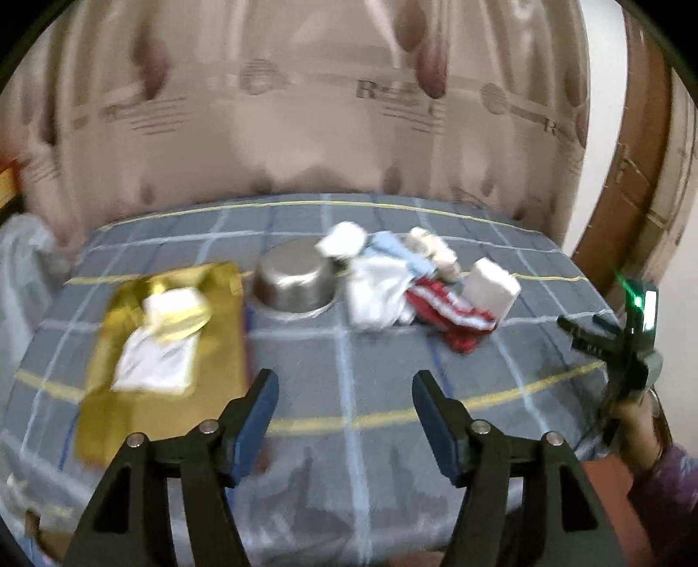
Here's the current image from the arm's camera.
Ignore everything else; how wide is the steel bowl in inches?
4.2in
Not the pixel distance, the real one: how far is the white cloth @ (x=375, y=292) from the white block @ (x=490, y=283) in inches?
6.1in
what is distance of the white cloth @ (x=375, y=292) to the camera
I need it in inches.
11.3in
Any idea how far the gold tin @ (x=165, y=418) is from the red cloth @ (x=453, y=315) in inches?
12.6in
